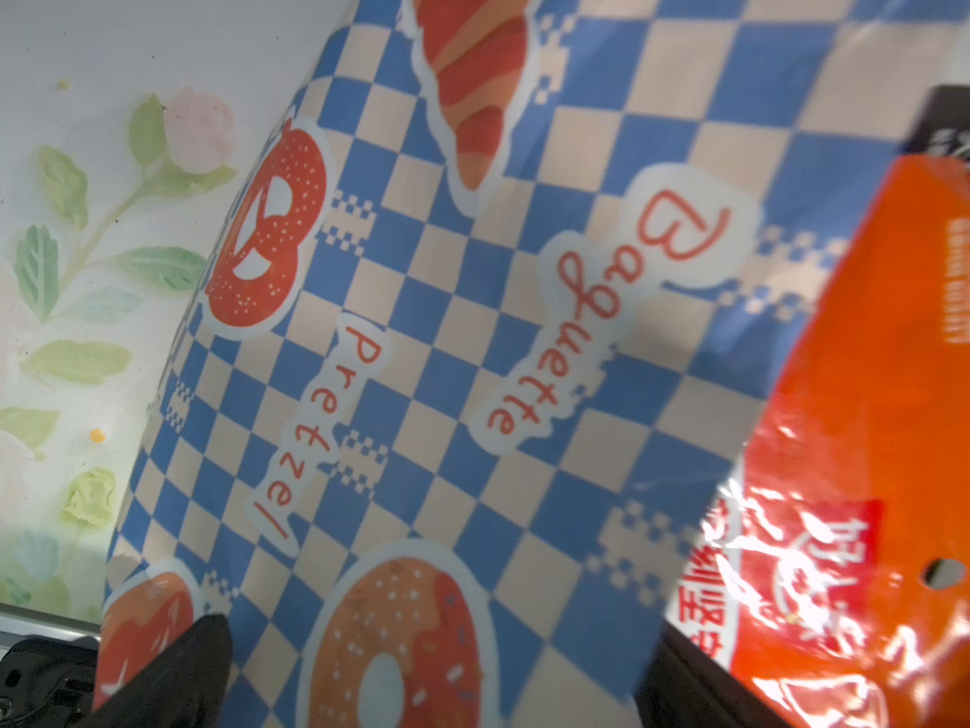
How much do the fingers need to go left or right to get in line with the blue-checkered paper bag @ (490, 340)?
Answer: 11 millimetres to the right
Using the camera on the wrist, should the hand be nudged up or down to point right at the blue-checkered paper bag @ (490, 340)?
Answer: up
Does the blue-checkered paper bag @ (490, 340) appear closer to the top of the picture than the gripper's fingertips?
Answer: yes
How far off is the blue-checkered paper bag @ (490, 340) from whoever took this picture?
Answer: 76 millimetres
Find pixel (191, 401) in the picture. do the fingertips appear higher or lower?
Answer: lower
